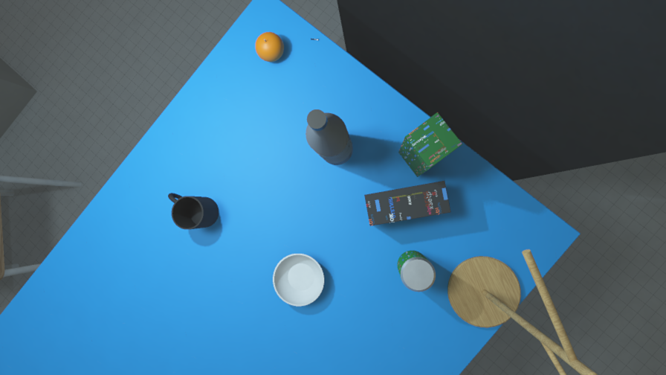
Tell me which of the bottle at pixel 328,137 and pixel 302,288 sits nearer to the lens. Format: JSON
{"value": "bottle at pixel 328,137"}
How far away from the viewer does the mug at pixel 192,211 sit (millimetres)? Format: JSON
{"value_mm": 906}
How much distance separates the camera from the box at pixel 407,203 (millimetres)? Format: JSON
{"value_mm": 768}
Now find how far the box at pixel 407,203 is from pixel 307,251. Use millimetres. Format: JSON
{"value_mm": 261}
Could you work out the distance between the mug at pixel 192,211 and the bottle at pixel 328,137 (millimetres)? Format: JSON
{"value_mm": 440}
